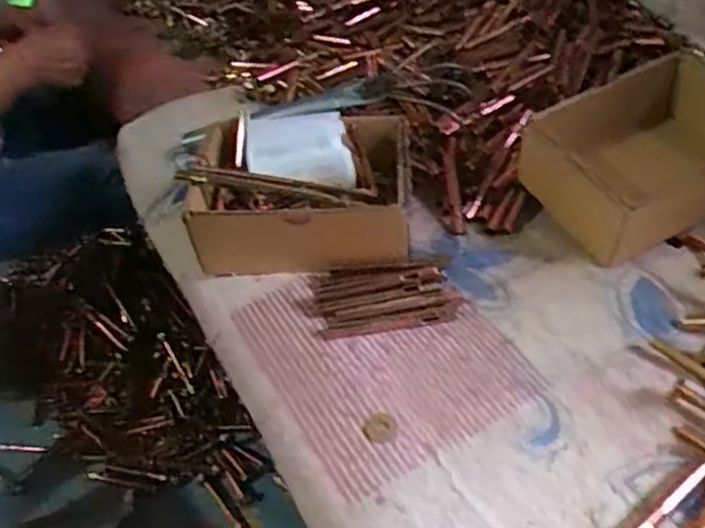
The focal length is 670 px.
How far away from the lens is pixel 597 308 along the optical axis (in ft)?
1.730

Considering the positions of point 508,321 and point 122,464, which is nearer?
point 508,321

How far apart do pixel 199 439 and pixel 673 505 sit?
2.442 feet

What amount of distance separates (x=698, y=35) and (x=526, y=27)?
21.2 centimetres

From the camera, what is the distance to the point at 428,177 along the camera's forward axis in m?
0.634

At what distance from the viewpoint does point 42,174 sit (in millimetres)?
908

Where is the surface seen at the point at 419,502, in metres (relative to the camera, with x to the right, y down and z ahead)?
(0.042, 0.150, 0.418)

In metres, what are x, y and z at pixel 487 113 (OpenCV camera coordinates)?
(0.136, -0.152, 0.670)

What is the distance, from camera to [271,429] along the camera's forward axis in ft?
1.574

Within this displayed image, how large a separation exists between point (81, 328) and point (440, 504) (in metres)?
0.835

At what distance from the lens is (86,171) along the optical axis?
915 millimetres

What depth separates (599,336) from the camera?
50.4cm

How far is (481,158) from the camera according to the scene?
0.648m

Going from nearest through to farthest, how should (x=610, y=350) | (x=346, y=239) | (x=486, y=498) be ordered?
(x=486, y=498)
(x=610, y=350)
(x=346, y=239)

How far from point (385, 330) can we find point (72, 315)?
76.1 cm

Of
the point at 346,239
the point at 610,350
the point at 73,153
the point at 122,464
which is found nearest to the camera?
the point at 610,350

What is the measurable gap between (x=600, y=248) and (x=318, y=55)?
426 mm

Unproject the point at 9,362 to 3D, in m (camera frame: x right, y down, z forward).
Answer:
(-0.574, 0.166, 1.113)

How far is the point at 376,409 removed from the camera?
1.529 feet

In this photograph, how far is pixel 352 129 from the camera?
0.577 meters

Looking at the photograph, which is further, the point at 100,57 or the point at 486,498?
the point at 100,57

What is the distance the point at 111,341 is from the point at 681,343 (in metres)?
0.838

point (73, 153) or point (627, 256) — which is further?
point (73, 153)
